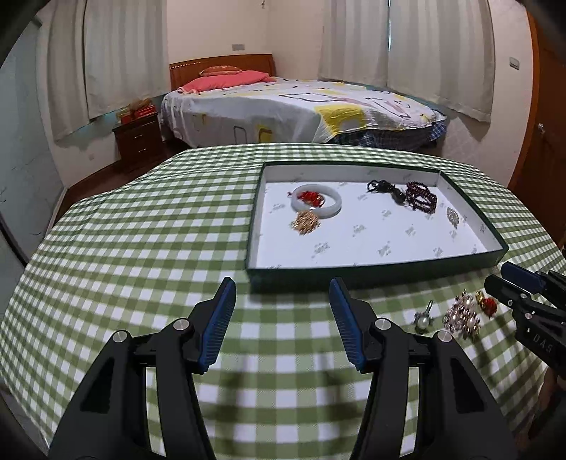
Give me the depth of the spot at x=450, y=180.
roughly 29.9 centimeters
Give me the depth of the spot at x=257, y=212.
roughly 25.2 centimeters
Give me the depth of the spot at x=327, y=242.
roughly 24.2 centimeters
